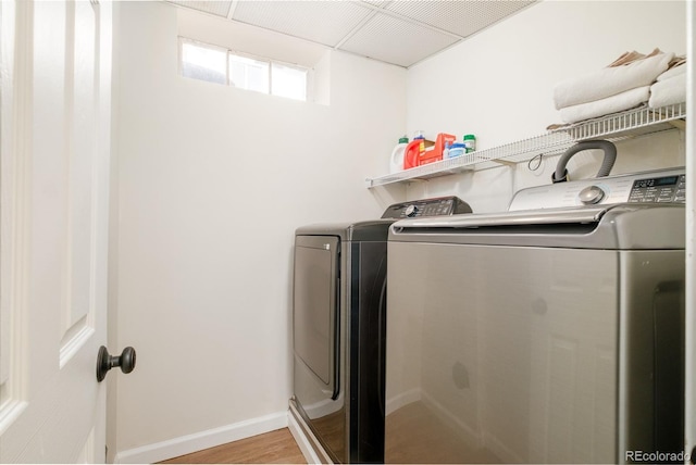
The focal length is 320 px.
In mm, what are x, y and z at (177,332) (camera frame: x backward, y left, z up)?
(-1802, 967, -572)

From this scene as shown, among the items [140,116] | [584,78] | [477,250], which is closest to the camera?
[477,250]

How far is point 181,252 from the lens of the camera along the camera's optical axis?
1.81 m

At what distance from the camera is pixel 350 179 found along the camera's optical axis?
2.31m

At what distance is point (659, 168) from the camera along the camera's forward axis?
1.12 meters

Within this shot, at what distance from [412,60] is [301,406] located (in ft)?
8.23

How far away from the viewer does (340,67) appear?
2271 mm

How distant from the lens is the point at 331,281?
1526 mm

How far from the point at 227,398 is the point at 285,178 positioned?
1405 mm

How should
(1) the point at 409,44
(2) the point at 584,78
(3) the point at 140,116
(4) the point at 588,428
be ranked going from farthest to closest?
(1) the point at 409,44 → (3) the point at 140,116 → (2) the point at 584,78 → (4) the point at 588,428

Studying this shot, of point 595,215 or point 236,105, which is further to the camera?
point 236,105

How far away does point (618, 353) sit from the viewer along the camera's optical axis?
1.86ft

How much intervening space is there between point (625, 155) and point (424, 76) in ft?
4.77

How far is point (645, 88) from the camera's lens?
1.00 metres

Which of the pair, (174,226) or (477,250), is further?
(174,226)

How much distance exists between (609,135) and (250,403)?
2276 mm

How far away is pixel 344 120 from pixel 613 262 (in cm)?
199

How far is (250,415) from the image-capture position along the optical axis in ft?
6.47

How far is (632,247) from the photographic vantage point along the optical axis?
57cm

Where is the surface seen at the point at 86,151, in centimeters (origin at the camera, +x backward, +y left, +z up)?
(-59, 49, 15)

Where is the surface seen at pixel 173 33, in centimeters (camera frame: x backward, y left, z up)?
(-178, 98, 112)

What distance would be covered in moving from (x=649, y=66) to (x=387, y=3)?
1305mm

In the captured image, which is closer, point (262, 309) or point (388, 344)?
point (388, 344)
